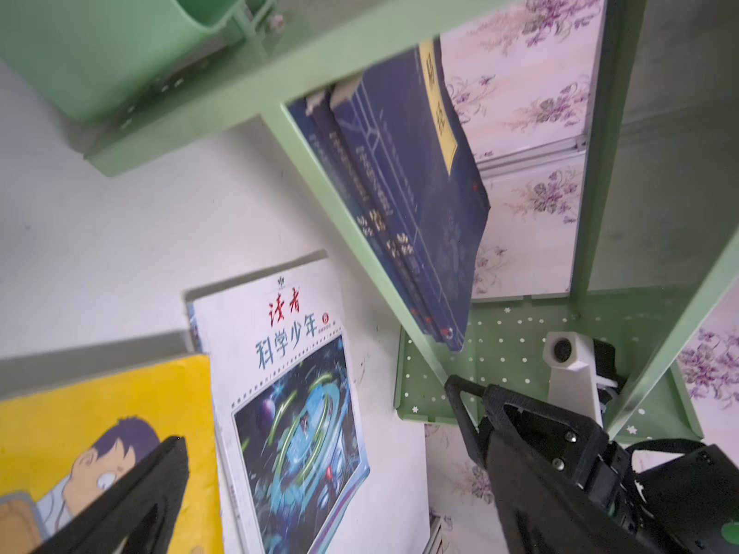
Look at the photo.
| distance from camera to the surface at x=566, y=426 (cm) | 24 |
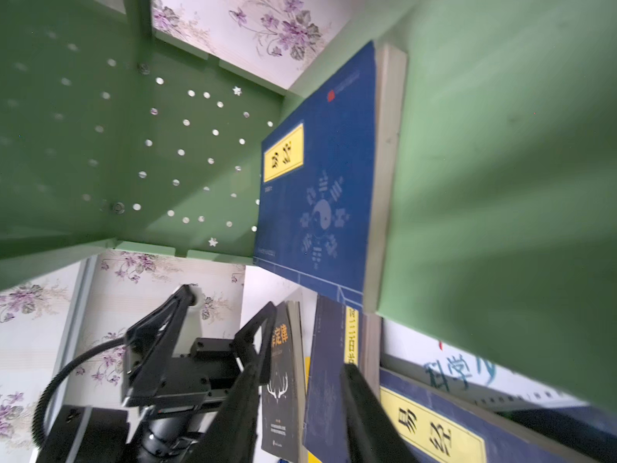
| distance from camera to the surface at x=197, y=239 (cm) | 27 |
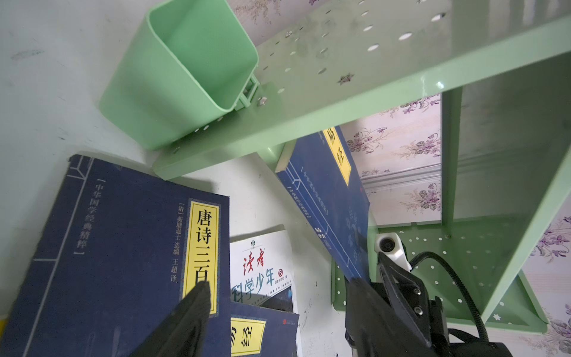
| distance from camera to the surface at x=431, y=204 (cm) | 67 |
